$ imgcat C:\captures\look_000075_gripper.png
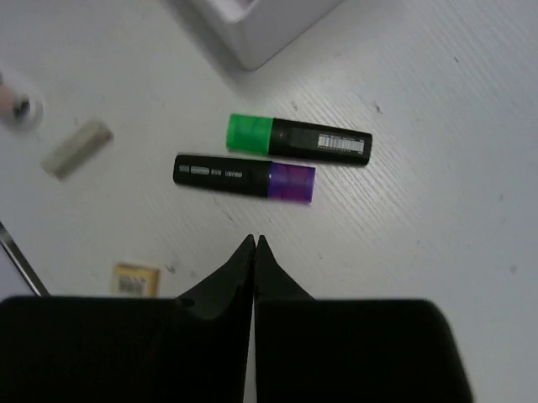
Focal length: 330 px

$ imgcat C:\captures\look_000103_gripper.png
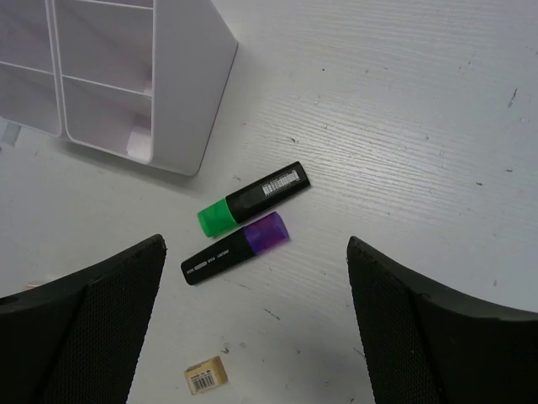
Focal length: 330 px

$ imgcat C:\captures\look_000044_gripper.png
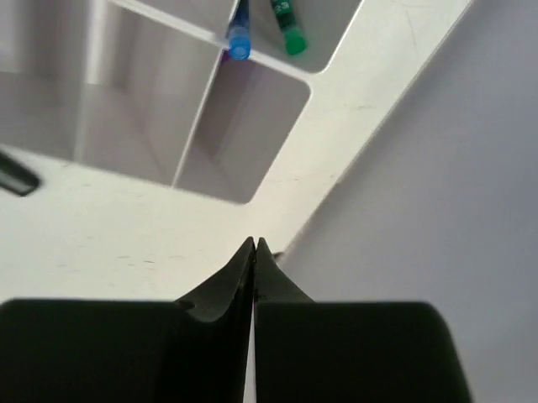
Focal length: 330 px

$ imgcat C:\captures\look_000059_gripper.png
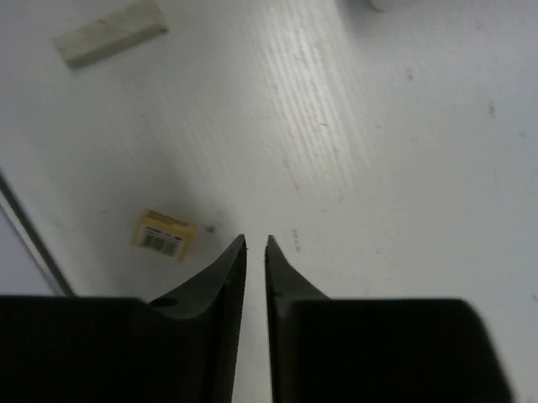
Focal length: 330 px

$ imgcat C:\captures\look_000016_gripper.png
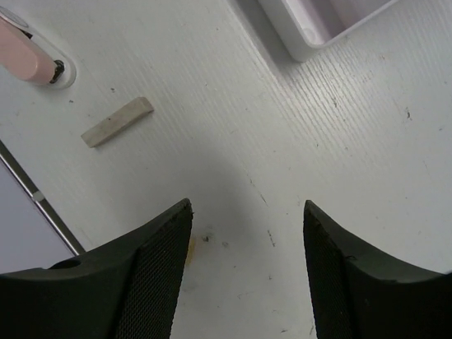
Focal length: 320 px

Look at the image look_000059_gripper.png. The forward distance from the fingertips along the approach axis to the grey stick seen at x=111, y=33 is 8.6 cm.
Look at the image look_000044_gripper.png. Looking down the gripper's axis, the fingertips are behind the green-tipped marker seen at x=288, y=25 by 10.2 cm.
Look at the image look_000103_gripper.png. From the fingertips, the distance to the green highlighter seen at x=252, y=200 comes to 13.7 cm.
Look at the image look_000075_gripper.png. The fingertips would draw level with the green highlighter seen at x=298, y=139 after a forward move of 10.4 cm.
